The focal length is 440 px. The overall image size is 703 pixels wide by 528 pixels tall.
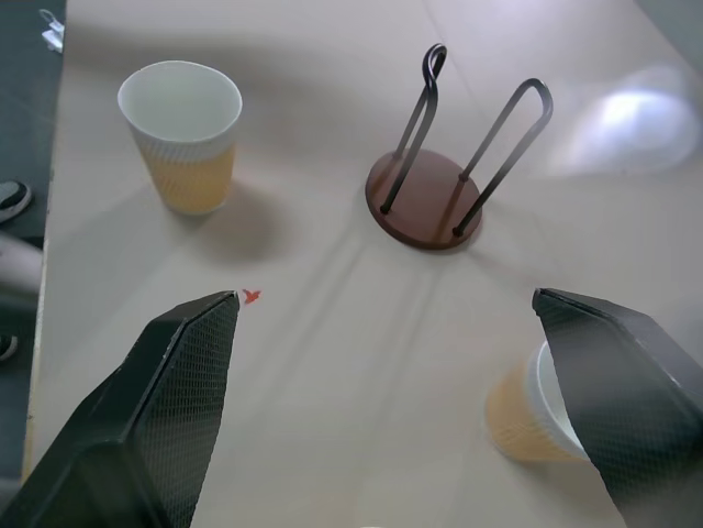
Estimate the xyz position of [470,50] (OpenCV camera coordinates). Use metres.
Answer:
(0.152, -0.259, 0.523)

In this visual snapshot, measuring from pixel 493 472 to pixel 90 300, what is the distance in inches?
11.19

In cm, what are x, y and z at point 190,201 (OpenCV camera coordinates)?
(-11.0, -4.4, 30.8)

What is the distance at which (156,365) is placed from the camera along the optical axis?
0.067 metres

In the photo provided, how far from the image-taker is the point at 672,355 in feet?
0.224

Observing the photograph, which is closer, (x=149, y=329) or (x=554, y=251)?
(x=149, y=329)

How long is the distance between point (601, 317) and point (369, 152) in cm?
33.8

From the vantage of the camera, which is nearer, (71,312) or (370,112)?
(71,312)

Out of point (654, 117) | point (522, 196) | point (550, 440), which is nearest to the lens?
point (550, 440)

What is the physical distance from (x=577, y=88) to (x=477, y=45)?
5.36 inches

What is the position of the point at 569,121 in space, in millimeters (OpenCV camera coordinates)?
(257, -163, 494)

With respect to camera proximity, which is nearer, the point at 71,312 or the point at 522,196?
the point at 71,312

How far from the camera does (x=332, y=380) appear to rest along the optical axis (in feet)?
0.939

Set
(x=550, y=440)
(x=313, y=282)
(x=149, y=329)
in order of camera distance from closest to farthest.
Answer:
(x=149, y=329) → (x=550, y=440) → (x=313, y=282)

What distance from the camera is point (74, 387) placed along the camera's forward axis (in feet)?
0.825

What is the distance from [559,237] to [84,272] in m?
0.388

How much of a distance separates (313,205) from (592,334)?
28.7 centimetres

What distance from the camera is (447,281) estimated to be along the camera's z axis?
34.5 centimetres

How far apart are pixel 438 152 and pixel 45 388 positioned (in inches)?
14.21

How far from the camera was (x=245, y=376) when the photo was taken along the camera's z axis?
27.5 cm

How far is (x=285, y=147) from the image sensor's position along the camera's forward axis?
0.376 metres

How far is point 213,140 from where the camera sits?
0.260 meters

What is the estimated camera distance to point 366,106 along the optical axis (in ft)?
1.406
